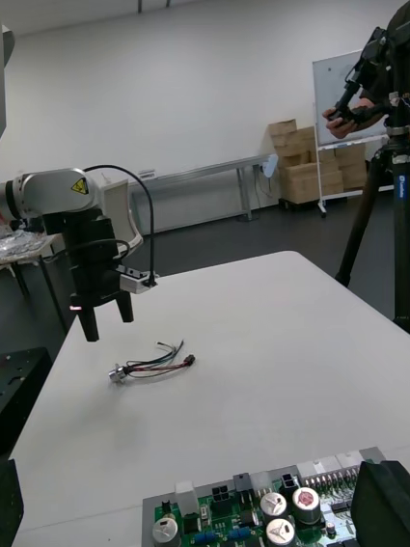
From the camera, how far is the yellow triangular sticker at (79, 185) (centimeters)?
59.0 cm.
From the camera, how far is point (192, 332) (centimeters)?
86.5 cm.
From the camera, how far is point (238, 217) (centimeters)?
526.0 cm.
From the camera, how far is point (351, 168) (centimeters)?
473.8 cm.
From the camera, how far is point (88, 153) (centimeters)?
457.4 cm.
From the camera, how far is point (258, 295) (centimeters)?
99.3 cm.
